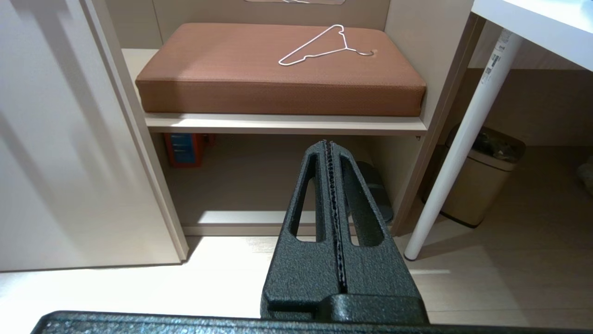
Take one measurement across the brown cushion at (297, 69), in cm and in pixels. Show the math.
Actual size ≈ 66.8 cm
Edge pixels: (144, 67), (416, 71)
Apparent size = sqrt((416 - 144)^2 + (71 - 67)^2) = 272 px
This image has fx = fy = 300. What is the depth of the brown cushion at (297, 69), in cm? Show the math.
Depth = focal length * actual size / apparent size = 300 * 66.8 / 272 = 73.7 cm
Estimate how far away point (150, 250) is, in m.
0.827
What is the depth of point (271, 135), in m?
1.262
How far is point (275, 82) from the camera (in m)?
0.687
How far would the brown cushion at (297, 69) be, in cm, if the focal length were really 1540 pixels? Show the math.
Depth = focal length * actual size / apparent size = 1540 * 66.8 / 272 = 378.2 cm
